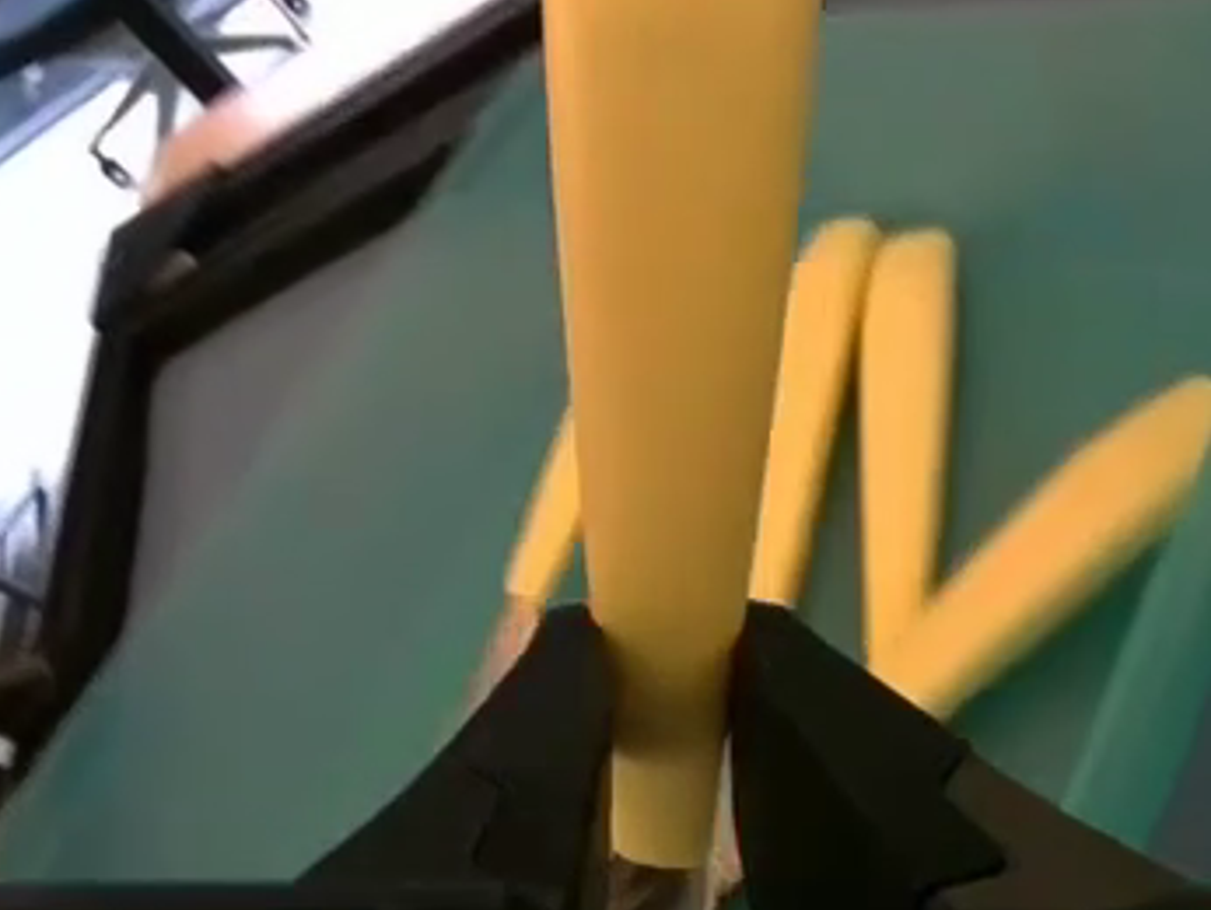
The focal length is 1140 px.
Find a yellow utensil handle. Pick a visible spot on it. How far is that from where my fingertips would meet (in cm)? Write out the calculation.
Where the fingertips would meet: pixel (661, 654), depth ≈ 11.0 cm
Yellow utensil handle: pixel (1100, 509), depth ≈ 19.2 cm
Forward = object depth − fingertip depth = 19.2 − 11.0 = 8.2 cm
Right of the fingertips ≈ 8.3 cm
Down from the fingertips ≈ -1.0 cm
Distance = √(forward² + right² + down²) = √(8.2² + 8.3² + (-1.0)²) = 11.7 cm
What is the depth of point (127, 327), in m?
0.423
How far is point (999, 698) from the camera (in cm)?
20.3
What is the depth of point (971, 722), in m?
0.203
